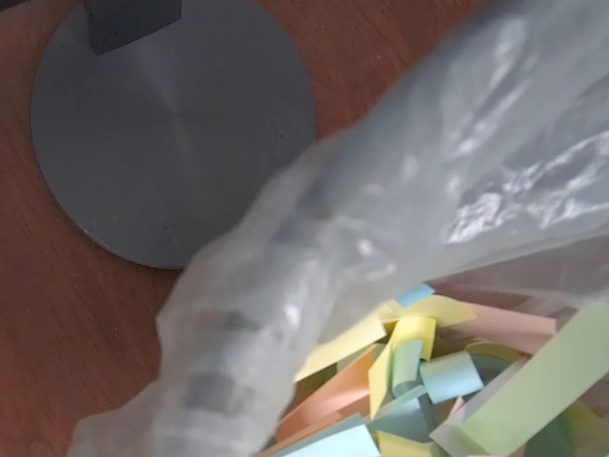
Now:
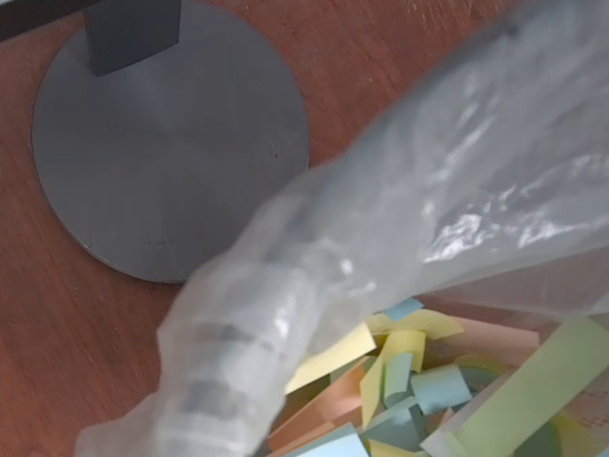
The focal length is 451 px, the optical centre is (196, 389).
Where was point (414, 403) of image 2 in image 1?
[423, 392]
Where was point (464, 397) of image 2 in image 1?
[476, 385]
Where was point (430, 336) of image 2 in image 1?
[440, 323]
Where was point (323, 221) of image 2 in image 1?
[337, 198]
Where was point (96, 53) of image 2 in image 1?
[95, 30]
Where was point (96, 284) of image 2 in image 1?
[97, 270]
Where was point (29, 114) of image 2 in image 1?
[27, 95]
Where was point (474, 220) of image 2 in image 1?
[495, 199]
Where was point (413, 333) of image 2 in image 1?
[423, 320]
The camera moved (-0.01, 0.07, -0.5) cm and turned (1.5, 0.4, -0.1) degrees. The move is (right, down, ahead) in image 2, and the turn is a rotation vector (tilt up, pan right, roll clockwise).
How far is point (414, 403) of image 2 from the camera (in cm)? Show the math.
In image 1: (423, 392)
Lens distortion: small
Without the rotation = (423, 392) rotated by (-1.5, -0.4, 0.1) degrees = (419, 404)
Disparity in x = 419 - 414 = 5 px, too small to triangulate
Estimated depth ≈ 19.3 cm
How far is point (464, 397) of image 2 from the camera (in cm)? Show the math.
In image 1: (476, 385)
Lens distortion: small
Without the rotation = (476, 385) rotated by (-1.5, -0.4, 0.1) degrees = (472, 397)
Disparity in x = 472 - 464 = 8 px, too small to triangulate
Estimated depth ≈ 19.2 cm
